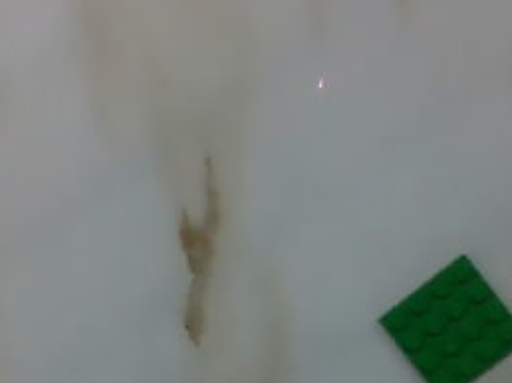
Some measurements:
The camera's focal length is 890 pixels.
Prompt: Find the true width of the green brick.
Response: About 3.1 cm, judging by the image.

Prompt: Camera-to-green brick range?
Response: The depth is 26.6 cm.

